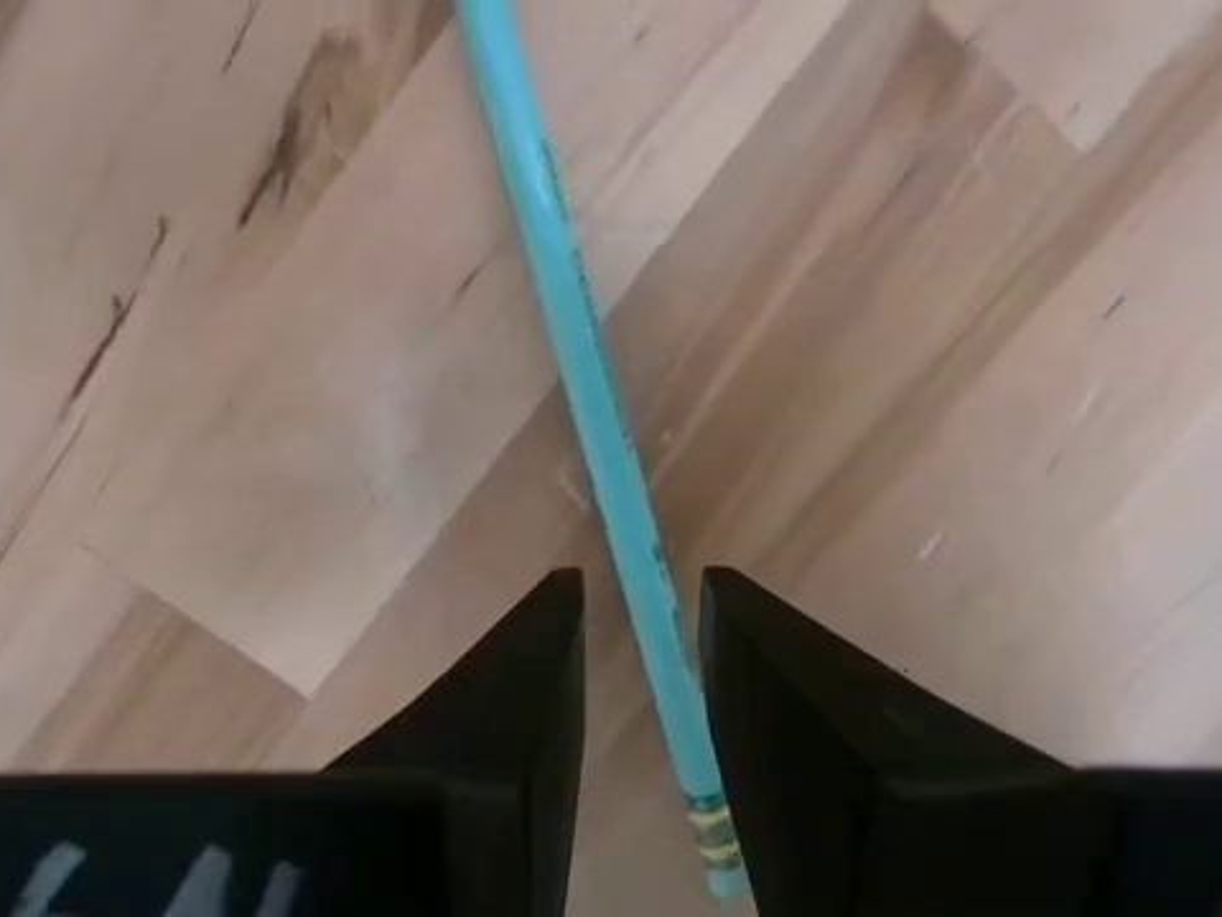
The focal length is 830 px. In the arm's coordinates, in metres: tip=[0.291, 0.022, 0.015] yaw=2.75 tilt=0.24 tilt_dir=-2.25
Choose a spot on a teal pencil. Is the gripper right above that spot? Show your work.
Teal pencil: pixel (584, 436)
Going straight down, the gripper lands at: (630, 561)
Error right in the image: about -0.007 m
Error up in the image: about 0.020 m
Image right, in the arm's axes = (cos(yaw), sin(yaw)) = (cos(2.75), sin(2.75)) = (-0.924, 0.382)
Image up, in the arm's axes = (-sin(yaw), cos(yaw)) = (-0.382, -0.924)
Move = error right * image right + error up * image up = -0.007 * (-0.924, 0.382) + 0.020 * (-0.382, -0.924) = (-0.001, -0.021) m
Goal = tip + move = (0.291, 0.022) + (-0.001, -0.021) = (0.290, 0.001) m
Distance to move = sqrt((-0.001)^2 + (-0.021)^2) = 0.021 m
Lined up (within 0.02 m)? 0.021 >= 0.02, so no
